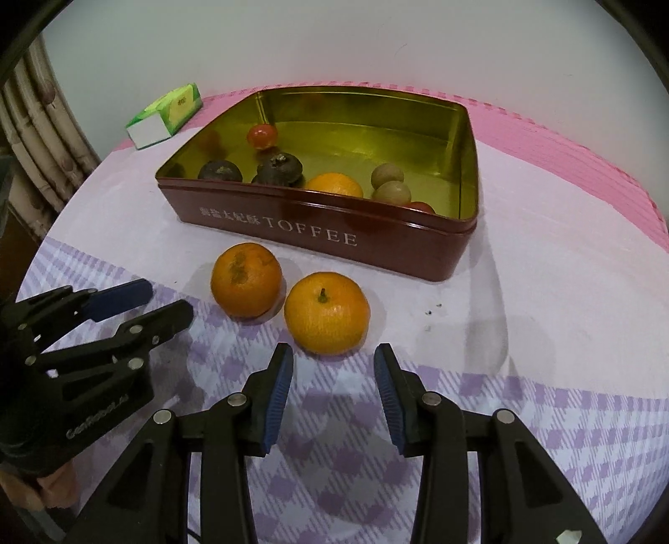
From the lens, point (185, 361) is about 13.9 cm away.
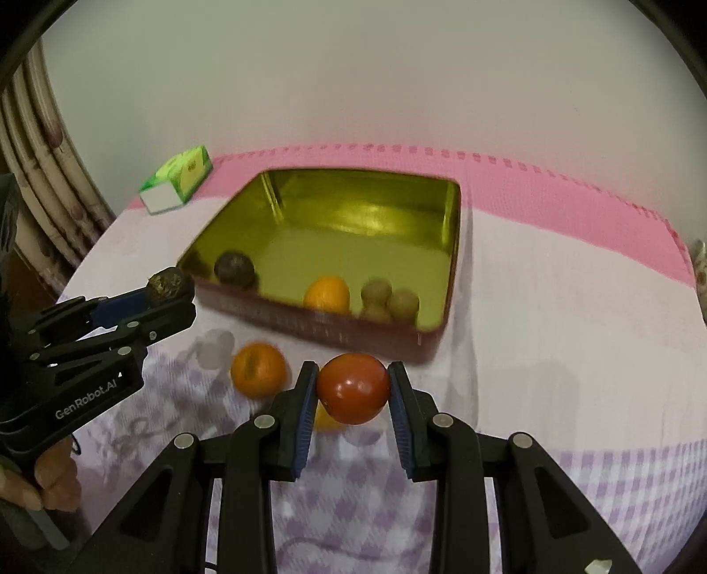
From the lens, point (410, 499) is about 13.7 cm away.
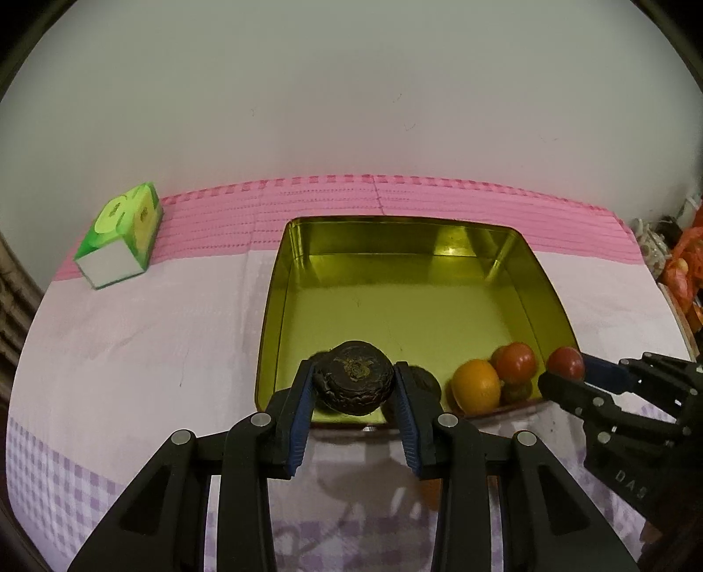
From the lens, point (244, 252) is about 27.8 cm away.
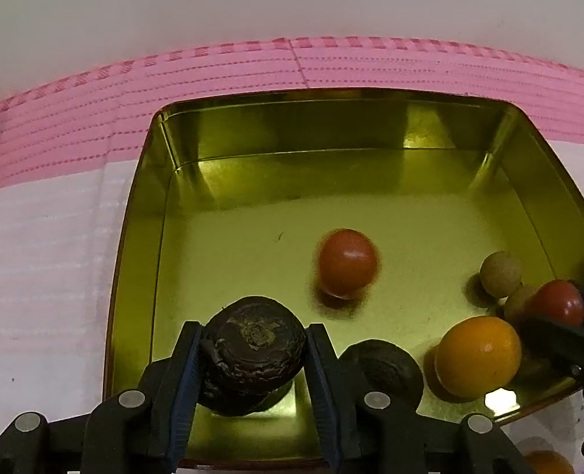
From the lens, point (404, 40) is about 32.9 cm away.
